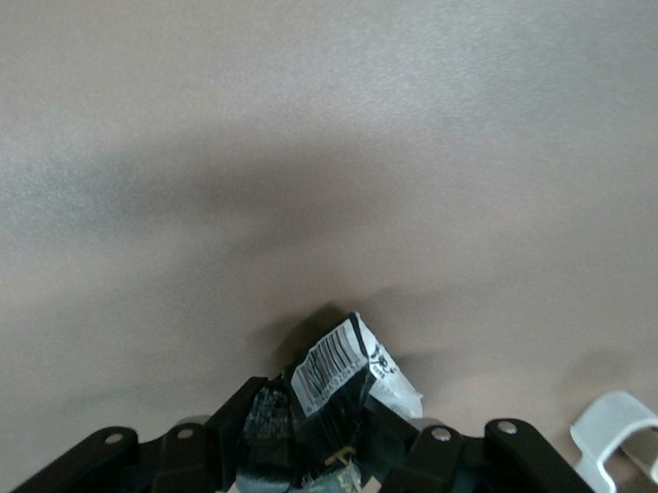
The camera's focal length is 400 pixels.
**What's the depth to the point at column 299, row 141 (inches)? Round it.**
5 inches

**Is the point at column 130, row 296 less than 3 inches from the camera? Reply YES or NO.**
NO

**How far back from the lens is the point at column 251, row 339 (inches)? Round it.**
6 inches

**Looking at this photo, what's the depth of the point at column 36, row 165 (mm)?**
139 millimeters

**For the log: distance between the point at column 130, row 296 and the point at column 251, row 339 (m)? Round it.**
0.05 meters

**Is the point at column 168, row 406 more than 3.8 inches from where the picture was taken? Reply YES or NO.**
YES

